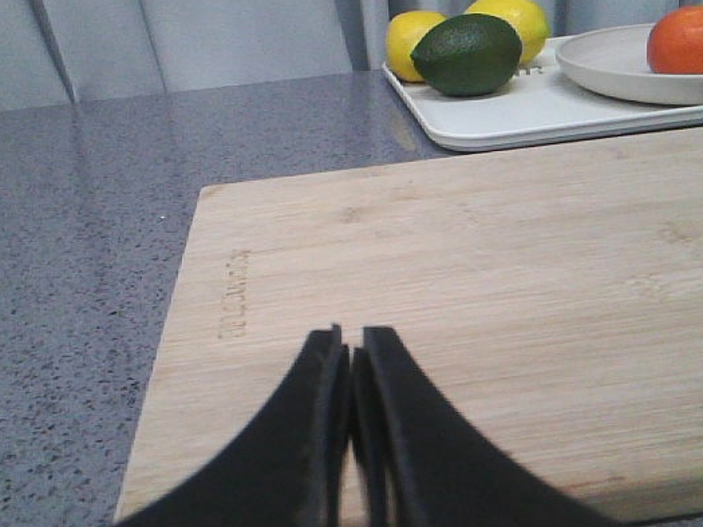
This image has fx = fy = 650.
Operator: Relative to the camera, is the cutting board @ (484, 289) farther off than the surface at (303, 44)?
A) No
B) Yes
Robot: A)
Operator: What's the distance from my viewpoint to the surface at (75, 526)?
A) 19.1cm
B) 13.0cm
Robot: A)
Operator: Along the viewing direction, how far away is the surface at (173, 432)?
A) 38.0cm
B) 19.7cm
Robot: B)
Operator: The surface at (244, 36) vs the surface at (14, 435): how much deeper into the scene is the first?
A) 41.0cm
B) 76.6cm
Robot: A)
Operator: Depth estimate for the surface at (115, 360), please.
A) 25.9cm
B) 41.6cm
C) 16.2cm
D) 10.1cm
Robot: A)
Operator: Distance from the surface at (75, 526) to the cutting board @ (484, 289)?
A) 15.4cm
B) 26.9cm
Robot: A)
